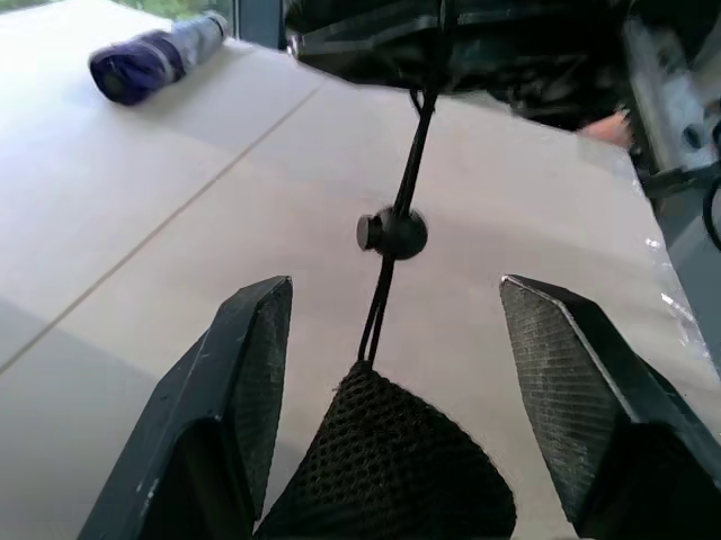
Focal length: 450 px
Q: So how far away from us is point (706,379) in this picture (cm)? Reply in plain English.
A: Measured from the camera, point (706,379) is 27.6 centimeters away.
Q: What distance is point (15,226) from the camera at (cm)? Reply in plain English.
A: Relative to the camera, point (15,226) sits at a depth of 28.0 centimeters.
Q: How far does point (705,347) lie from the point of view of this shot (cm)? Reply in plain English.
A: The distance from the camera to point (705,347) is 30.0 centimeters.
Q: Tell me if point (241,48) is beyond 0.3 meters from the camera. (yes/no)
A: Yes.
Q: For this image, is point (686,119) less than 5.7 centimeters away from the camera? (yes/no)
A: No.
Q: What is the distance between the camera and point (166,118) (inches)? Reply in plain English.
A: Point (166,118) sits 15.4 inches from the camera.
